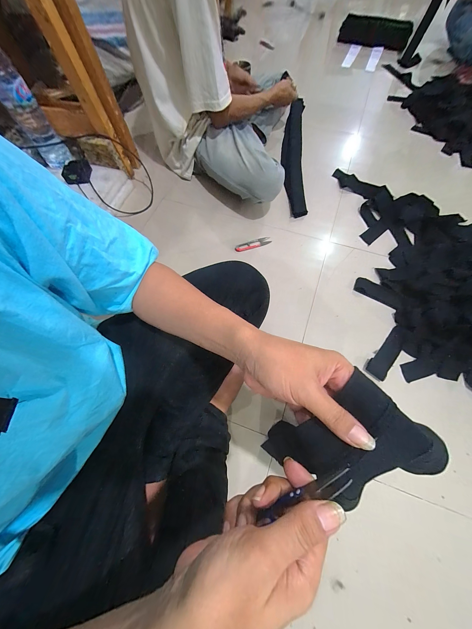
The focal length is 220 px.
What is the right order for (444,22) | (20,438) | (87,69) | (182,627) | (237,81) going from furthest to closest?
(444,22) > (237,81) > (87,69) > (20,438) > (182,627)

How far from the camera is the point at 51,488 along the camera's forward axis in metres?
0.281

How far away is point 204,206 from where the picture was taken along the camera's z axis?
773 millimetres

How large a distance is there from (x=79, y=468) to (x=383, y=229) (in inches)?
37.67

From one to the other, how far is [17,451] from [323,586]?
55.3 cm

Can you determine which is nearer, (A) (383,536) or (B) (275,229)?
(A) (383,536)

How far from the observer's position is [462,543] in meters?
0.408

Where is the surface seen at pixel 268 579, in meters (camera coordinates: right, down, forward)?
(0.021, 0.166, 0.136)

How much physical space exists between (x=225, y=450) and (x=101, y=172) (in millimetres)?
927

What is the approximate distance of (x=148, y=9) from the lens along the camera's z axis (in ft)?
1.567

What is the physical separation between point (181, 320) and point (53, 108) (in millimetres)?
869

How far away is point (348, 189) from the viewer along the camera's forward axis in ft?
2.614

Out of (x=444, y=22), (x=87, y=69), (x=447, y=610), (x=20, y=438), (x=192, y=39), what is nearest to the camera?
(x=20, y=438)

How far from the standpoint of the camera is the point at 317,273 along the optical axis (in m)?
0.654

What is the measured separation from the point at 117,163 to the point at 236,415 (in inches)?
34.55

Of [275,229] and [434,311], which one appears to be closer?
[434,311]

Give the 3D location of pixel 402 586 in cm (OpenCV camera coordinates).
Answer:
(30.5, 49.7, 39.0)

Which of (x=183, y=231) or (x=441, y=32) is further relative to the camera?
(x=441, y=32)

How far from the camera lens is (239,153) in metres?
0.631

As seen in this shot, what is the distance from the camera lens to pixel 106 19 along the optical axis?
0.742 metres

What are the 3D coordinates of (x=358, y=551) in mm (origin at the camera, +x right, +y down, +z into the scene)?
(236, 456, 413)

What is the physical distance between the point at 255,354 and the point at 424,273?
0.652 m

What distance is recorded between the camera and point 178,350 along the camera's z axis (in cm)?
38.4
